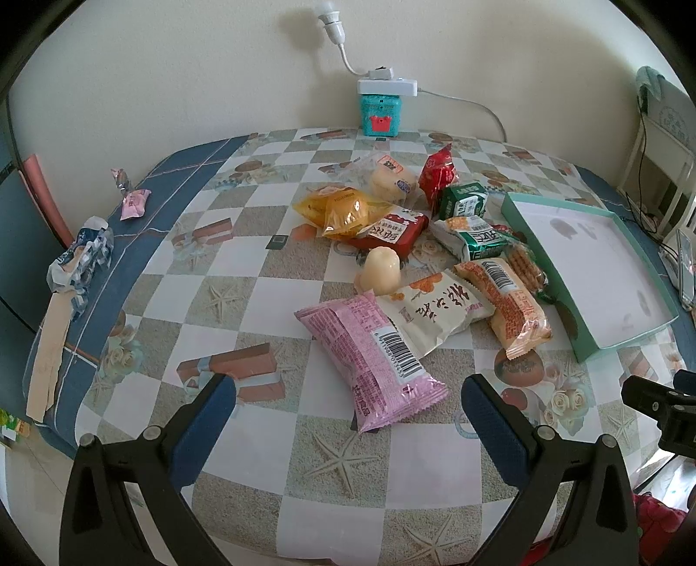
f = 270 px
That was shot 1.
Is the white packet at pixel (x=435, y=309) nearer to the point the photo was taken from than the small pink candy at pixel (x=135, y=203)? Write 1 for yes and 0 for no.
1
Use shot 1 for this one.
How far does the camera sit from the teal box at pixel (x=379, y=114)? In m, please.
0.428 m
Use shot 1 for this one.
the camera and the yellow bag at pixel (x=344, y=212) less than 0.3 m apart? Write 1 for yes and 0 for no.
1
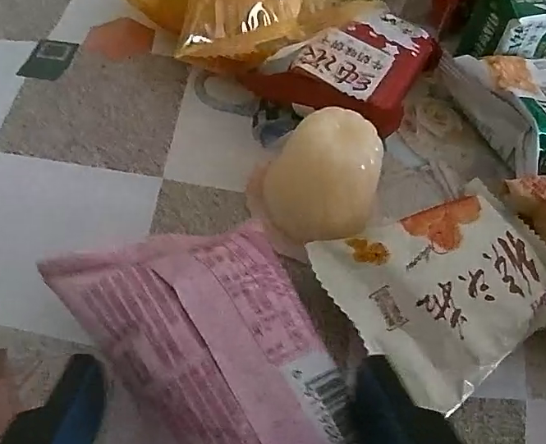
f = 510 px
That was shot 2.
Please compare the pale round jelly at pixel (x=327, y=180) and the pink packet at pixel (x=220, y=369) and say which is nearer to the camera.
the pink packet
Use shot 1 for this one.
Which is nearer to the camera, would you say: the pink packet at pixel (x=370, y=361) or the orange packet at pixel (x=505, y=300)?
the pink packet
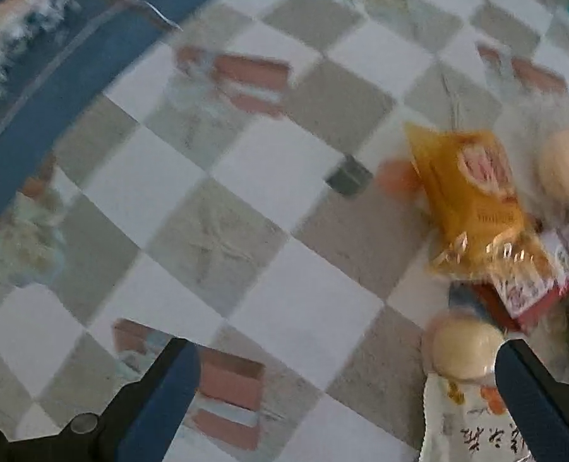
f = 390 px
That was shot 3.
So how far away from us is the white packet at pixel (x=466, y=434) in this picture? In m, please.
0.172 m
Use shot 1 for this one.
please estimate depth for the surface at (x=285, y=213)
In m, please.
0.317 m
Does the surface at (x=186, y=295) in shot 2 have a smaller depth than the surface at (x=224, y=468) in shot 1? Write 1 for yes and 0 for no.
1
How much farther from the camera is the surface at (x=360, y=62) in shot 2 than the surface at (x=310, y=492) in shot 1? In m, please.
0.039 m
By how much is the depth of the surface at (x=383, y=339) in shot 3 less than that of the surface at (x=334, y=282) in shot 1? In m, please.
0.042 m
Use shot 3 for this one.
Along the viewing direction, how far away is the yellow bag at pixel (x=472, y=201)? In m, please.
0.170 m
